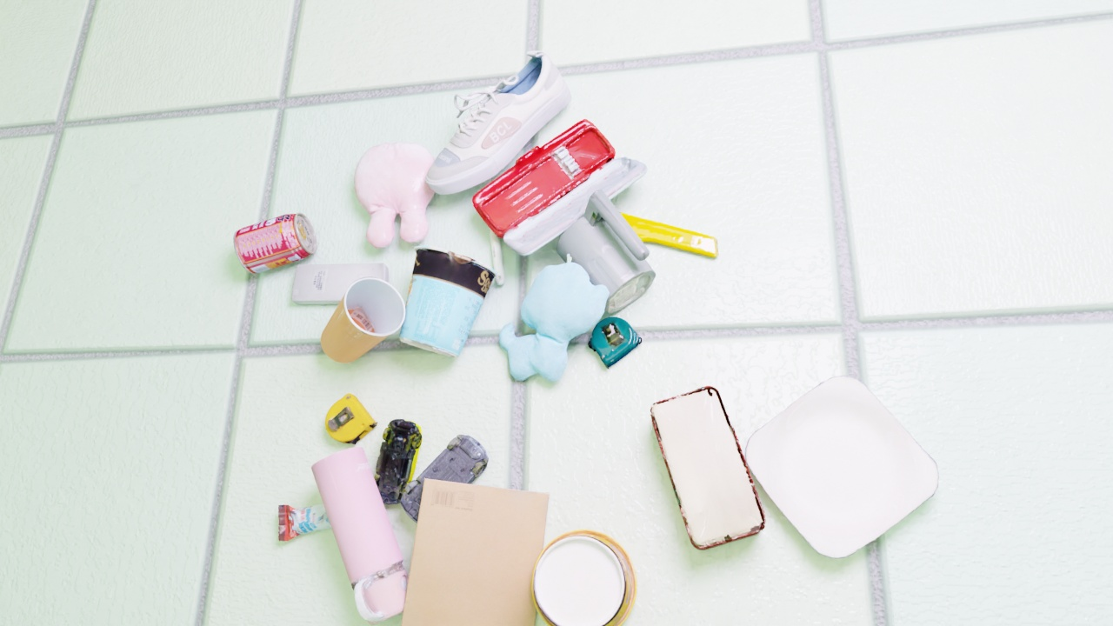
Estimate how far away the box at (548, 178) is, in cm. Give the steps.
Opposite edges: (490, 230), (612, 145)
Real size across the line of sight ~ 19.4 cm
Size in pixels = sqrt((612 - 490)**2 + (230 - 145)**2) = 149 px
Focal length ~ 800 px
Distance = focal length * real size / size in pixels = 800 * 19.4 / 149 = 104.2 cm
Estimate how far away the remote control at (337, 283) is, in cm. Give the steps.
Opposite edges: (293, 281), (387, 279)
Real size across the line of sight ~ 13.0 cm
Size in pixels = sqrt((387 - 293)**2 + (281 - 279)**2) = 94 px
Distance = focal length * real size / size in pixels = 800 * 13.0 / 94 = 110.6 cm
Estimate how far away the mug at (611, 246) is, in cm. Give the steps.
Opposite edges: (578, 218), (638, 298)
Real size across the line of sight ~ 12.3 cm
Size in pixels = sqrt((638 - 578)**2 + (298 - 218)**2) = 100 px
Distance = focal length * real size / size in pixels = 800 * 12.3 / 100 = 98.4 cm
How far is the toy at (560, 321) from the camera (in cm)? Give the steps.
Opposite edges: (586, 271), (512, 378)
Real size across the line of sight ~ 16.0 cm
Size in pixels = sqrt((586 - 512)**2 + (378 - 271)**2) = 130 px
Distance = focal length * real size / size in pixels = 800 * 16.0 / 130 = 98.5 cm
